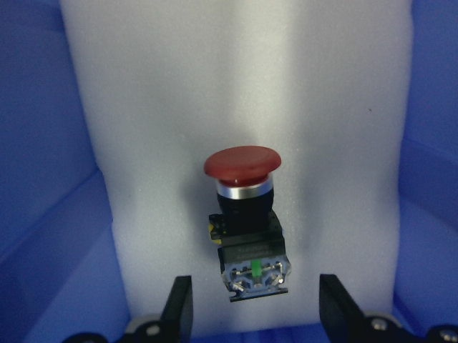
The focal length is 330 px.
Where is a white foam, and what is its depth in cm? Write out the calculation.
Pixel: (184, 80)
Endpoints: (100, 167), (396, 167)
Apparent size = 396 − 100 = 296 px
Real size ≈ 16.9 cm
Depth = focal length × real size / apparent size = 330 × 16.9 / 296 = 18.8 cm
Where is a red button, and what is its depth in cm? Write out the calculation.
Pixel: (239, 166)
Endpoints: (204, 166), (278, 166)
Apparent size = 278 − 204 = 74 px
Real size ≈ 3.8 cm
Depth = focal length × real size / apparent size = 330 × 3.8 / 74 = 16.9 cm
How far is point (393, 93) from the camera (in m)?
0.179
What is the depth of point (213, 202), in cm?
19.6
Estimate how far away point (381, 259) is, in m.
0.210
